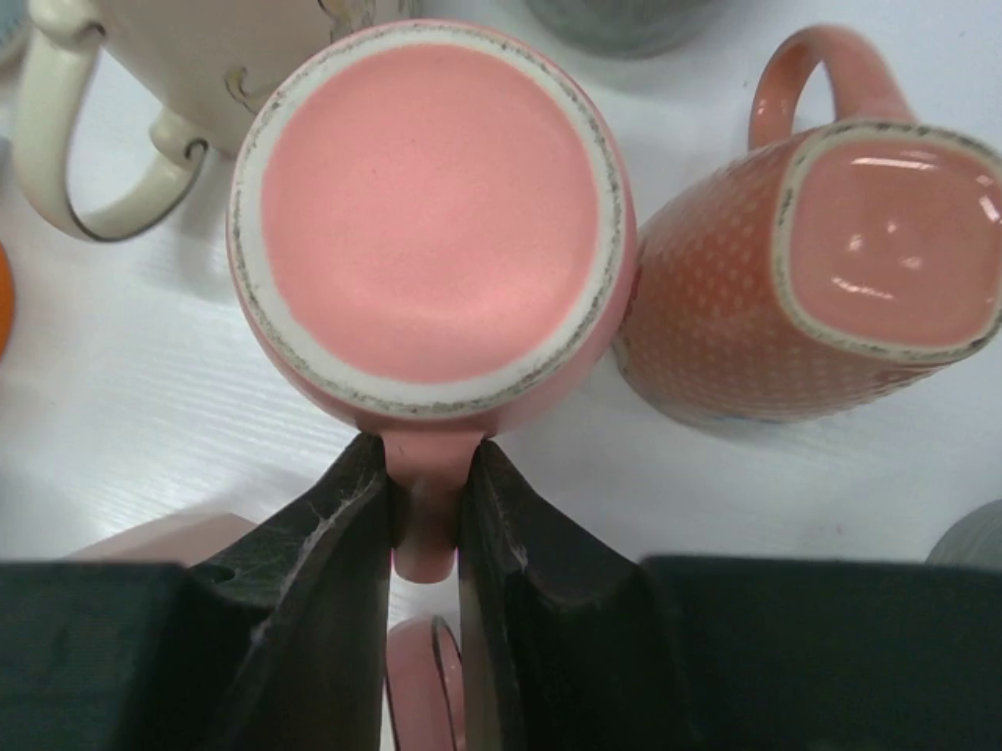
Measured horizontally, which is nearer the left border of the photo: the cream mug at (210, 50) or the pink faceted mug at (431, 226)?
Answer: the cream mug
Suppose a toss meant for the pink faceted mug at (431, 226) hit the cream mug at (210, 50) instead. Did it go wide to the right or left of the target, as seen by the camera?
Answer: left
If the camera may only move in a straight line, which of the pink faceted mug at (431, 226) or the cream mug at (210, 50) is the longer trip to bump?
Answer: the cream mug
